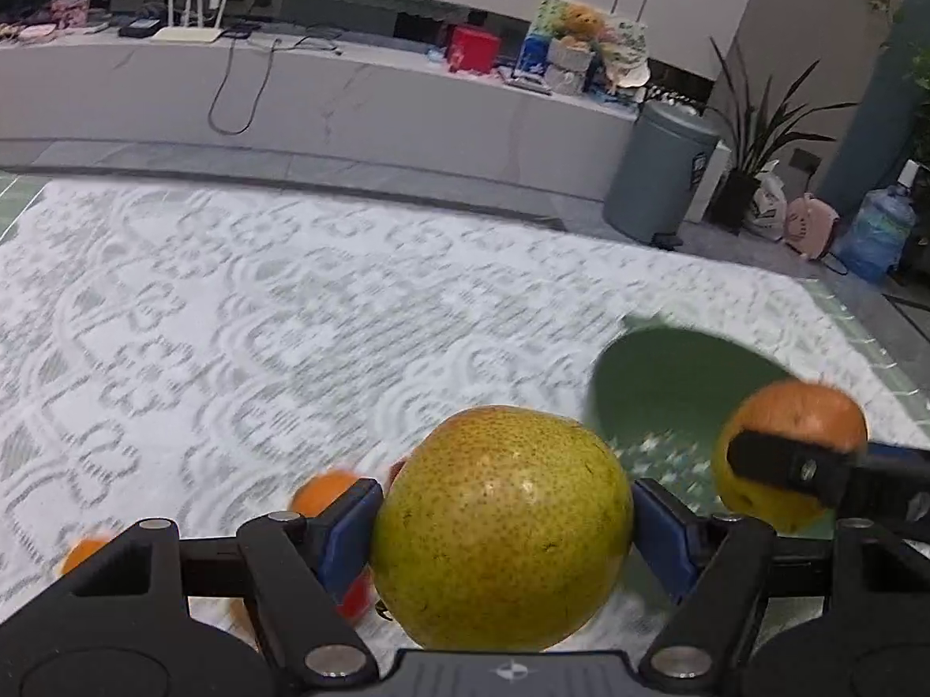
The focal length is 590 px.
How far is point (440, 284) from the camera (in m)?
0.48
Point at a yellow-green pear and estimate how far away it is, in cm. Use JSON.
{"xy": [500, 530], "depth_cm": 11.3}
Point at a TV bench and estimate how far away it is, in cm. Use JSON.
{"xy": [271, 84], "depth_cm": 144.2}
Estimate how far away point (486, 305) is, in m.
0.48
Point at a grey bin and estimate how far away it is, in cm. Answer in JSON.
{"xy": [662, 170], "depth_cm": 165.1}
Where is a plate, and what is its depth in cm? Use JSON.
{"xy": [666, 376], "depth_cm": 37.0}
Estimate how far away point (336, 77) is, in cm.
148.2
